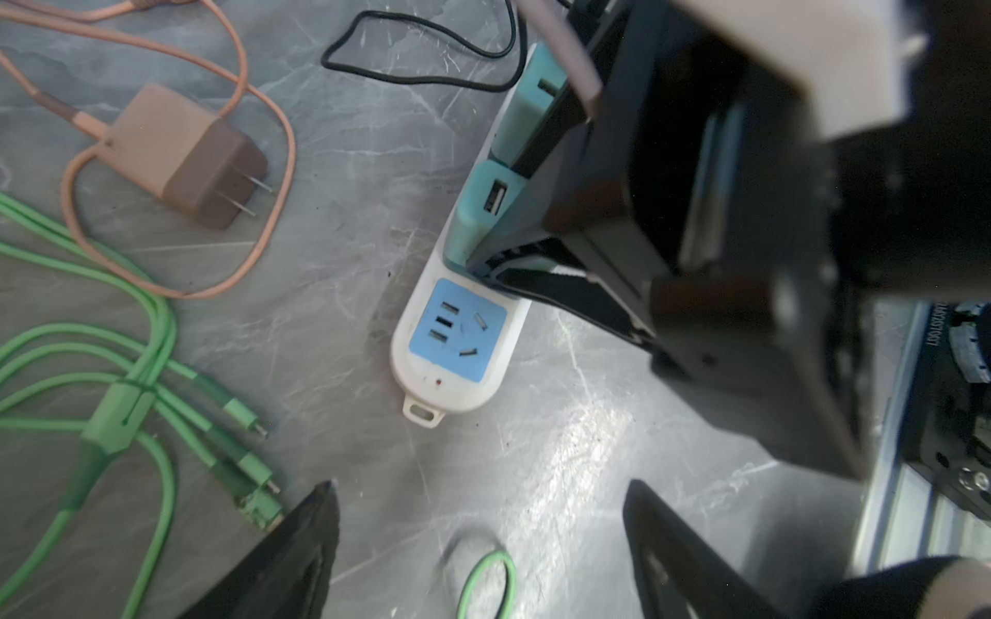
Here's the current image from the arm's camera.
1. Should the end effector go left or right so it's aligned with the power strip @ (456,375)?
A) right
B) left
B) left
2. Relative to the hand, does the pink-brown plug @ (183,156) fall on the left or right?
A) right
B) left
B) left
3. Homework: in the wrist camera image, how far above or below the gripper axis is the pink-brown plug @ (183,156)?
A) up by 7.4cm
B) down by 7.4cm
A) up by 7.4cm
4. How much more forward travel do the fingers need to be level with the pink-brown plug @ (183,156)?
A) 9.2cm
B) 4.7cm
A) 9.2cm
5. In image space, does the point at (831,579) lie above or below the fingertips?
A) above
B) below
B) below
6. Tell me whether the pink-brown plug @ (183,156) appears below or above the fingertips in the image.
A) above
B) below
A) above
